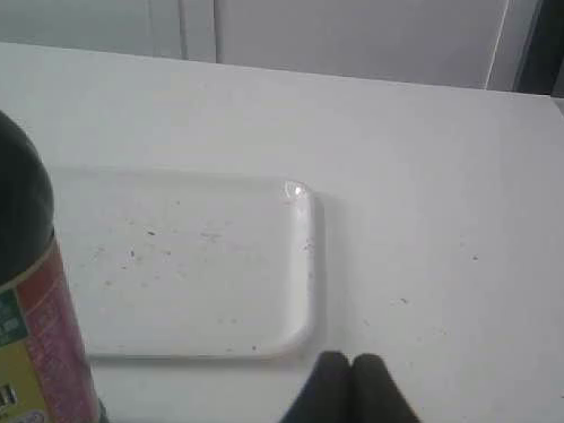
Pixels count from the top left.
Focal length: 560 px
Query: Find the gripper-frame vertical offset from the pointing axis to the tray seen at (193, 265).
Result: Down by 2.8 inches.
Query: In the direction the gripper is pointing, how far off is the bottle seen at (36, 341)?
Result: 2.2 inches.
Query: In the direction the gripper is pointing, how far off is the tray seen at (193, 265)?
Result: 9.9 inches.
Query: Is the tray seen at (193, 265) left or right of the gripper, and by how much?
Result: Left by 4.0 inches.
